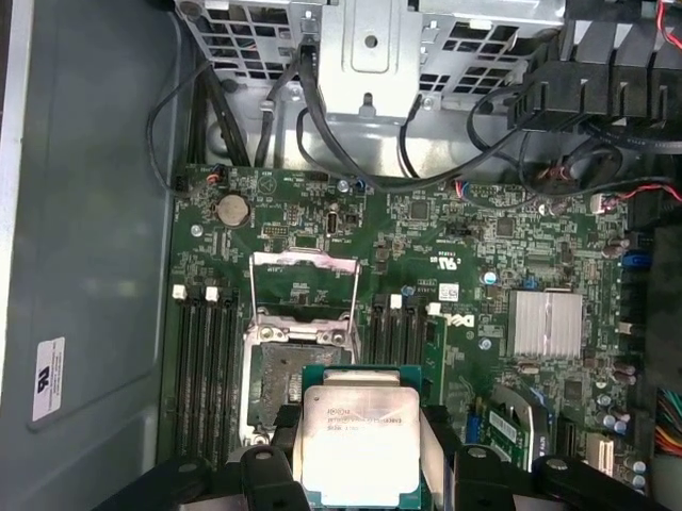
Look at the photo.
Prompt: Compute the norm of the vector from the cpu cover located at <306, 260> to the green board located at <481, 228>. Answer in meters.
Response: 0.118 m

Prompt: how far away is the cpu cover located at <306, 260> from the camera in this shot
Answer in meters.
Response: 0.279 m

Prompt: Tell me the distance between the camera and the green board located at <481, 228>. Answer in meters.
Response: 0.281 m

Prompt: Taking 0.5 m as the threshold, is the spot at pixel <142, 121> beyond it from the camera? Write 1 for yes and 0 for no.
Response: 0

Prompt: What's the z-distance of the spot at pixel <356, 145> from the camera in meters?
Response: 0.296 m

